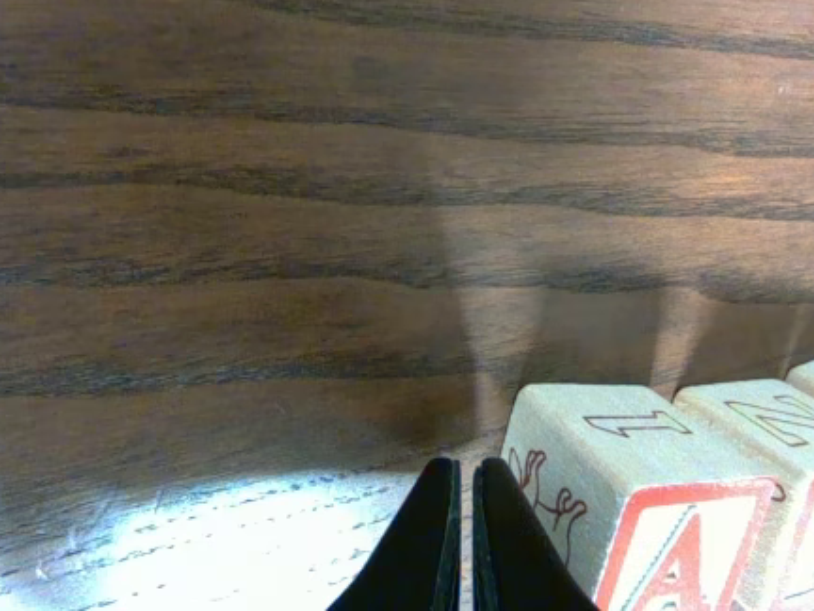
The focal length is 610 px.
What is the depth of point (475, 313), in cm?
9.8
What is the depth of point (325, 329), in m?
0.09
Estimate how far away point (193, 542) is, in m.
0.09
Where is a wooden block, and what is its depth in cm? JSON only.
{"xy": [649, 496], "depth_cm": 8.0}
